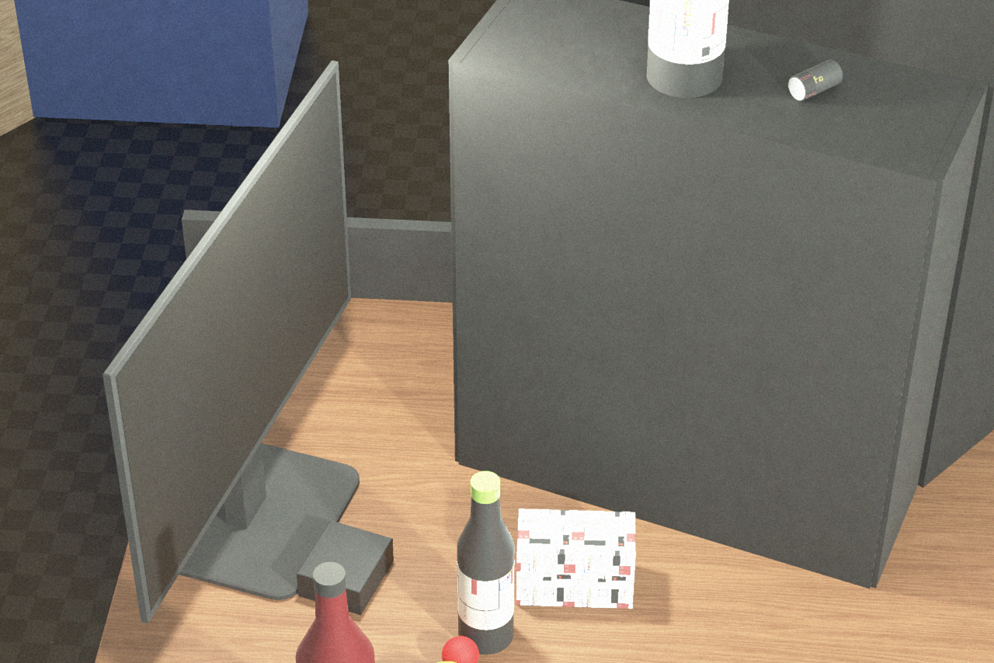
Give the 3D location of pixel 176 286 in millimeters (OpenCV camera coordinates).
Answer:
(-310, -43, 2124)

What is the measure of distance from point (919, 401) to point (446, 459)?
22.43 inches

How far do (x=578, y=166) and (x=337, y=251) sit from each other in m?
0.420

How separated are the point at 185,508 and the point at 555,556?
0.401 m

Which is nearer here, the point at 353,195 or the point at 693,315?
the point at 693,315

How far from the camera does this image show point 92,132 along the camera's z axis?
4.552 m

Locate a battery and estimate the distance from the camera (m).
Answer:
[815,80], 2.159 m

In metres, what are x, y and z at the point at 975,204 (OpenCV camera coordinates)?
(0.498, -0.132, 2.288)

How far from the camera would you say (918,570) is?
8.064 feet

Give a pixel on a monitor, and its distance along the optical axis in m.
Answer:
(238, 377), 2.335 m

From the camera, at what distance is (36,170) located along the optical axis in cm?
445.2

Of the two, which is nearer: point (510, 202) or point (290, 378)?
point (510, 202)

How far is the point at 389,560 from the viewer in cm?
245.2

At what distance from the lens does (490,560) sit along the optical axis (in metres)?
2.272

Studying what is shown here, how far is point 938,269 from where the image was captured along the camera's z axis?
221.1cm

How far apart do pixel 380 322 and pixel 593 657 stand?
61.0cm

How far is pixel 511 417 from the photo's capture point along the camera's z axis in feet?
8.204

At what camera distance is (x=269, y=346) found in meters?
2.405

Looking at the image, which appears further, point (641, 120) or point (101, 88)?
point (101, 88)
